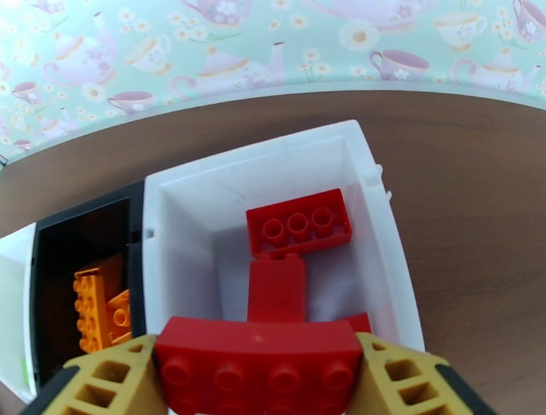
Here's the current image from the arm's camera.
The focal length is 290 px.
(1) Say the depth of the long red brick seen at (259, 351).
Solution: 70 mm or so.
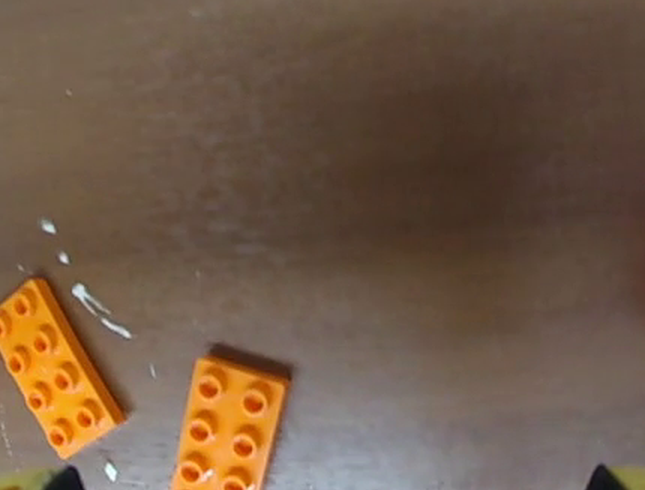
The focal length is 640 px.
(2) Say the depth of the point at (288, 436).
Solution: 210 mm or so.
